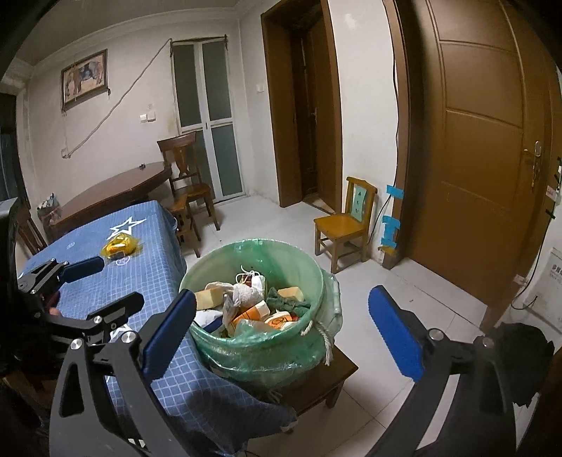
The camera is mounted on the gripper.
- The small yellow chair at (342, 221) or the trash bin at (312, 281): which one is farther away from the camera?
- The small yellow chair
- Estimate, in the real 3D scene, the distance from the low dark wooden stool at (330, 379) to the small yellow chair at (342, 221). Measure in cm.
- 101.6 centimeters
- Looking at this photo, what's the depth of the spot at pixel (158, 168) (cm)?
- 130.6 centimeters
